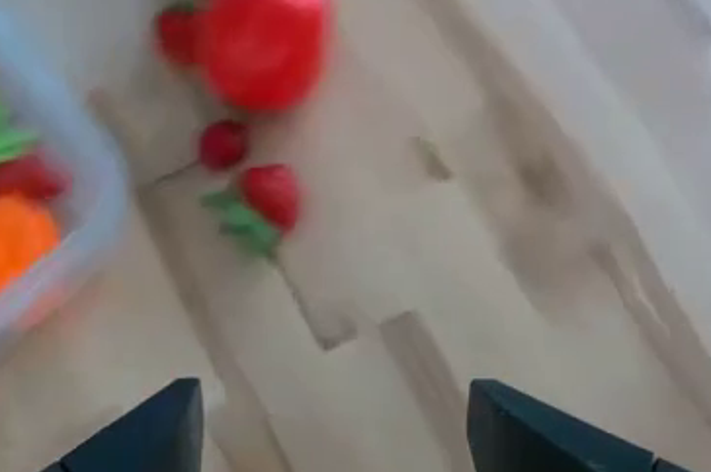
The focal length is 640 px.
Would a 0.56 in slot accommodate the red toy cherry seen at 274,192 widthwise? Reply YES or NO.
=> NO.
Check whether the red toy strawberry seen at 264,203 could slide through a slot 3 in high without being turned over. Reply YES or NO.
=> YES.
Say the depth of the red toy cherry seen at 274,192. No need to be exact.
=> 10 in.
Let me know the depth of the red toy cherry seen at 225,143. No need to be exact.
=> 11 in.
